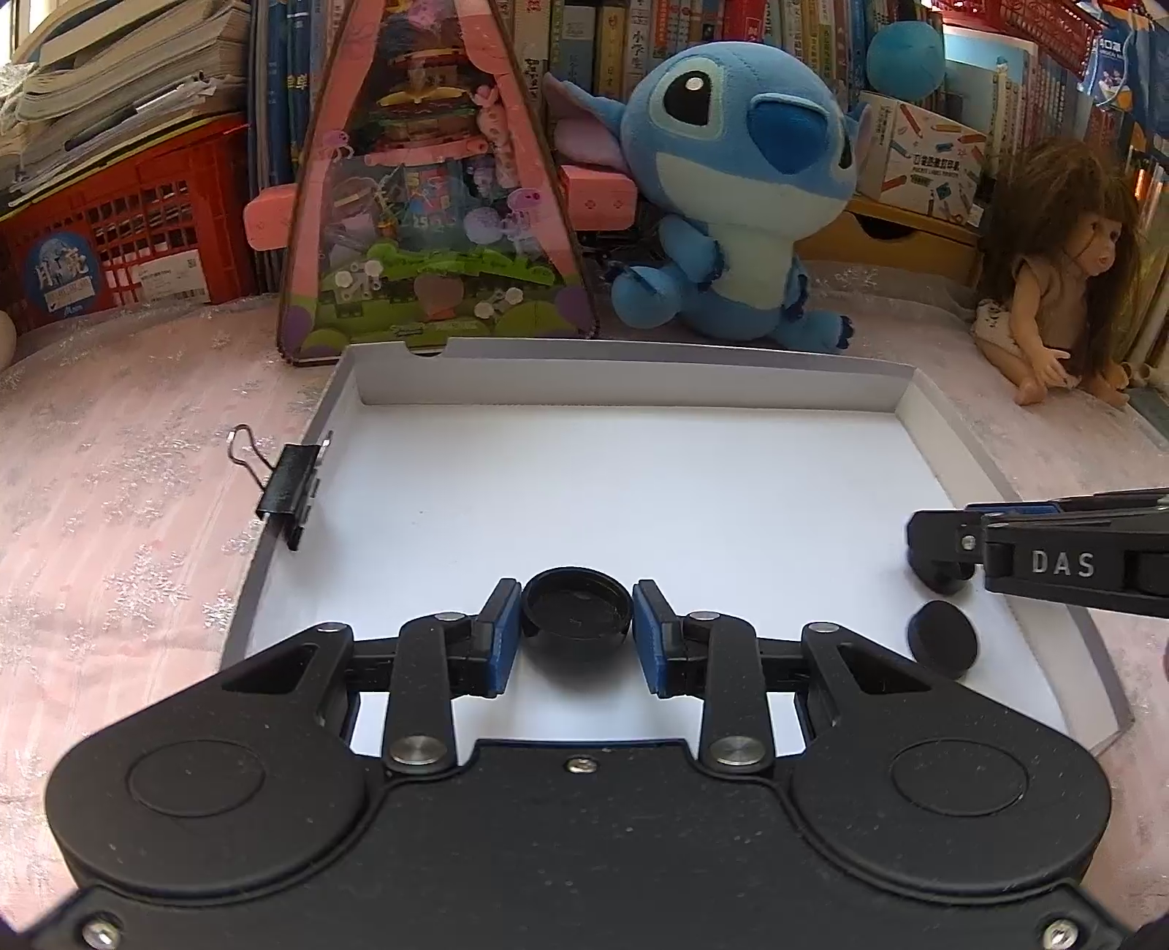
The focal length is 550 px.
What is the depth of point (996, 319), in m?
0.35
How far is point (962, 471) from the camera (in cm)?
22.7
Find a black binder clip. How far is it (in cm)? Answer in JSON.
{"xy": [289, 487], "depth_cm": 16.4}
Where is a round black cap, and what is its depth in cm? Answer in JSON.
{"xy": [578, 611], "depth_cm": 16.3}
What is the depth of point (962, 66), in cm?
31.7
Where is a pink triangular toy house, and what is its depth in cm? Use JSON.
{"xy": [432, 198], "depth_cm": 25.2}
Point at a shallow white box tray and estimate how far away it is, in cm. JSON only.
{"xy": [629, 381], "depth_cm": 25.6}
